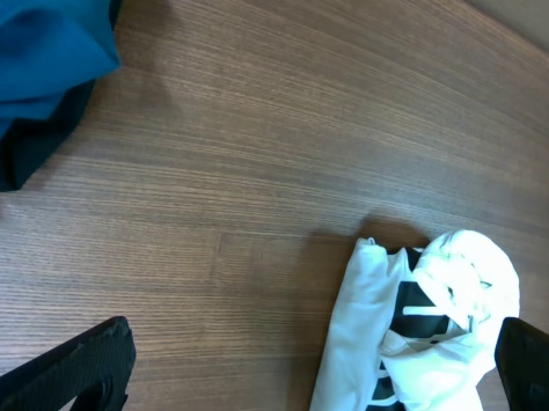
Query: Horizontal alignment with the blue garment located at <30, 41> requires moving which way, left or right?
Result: Left
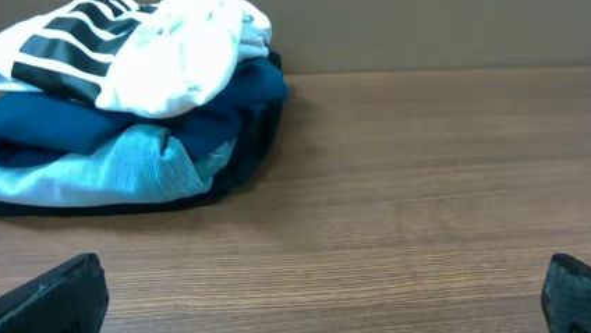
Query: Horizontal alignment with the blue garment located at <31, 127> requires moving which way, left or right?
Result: Left
